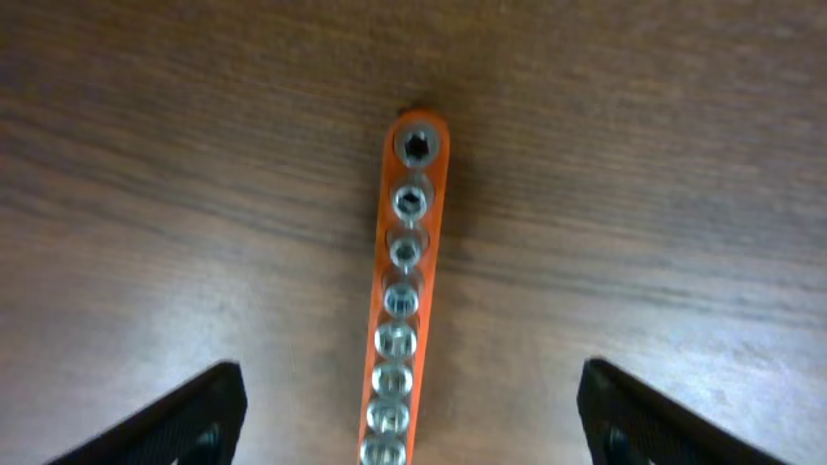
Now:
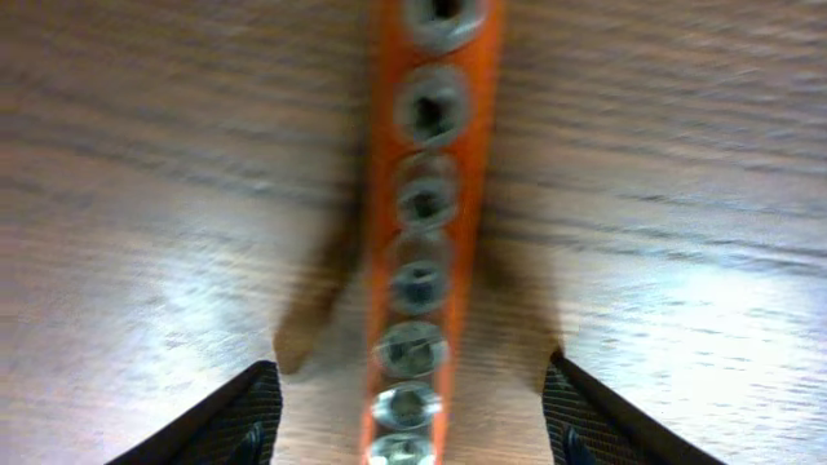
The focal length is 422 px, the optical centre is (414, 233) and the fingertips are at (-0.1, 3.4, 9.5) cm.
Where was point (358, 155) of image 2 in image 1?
[366, 219]
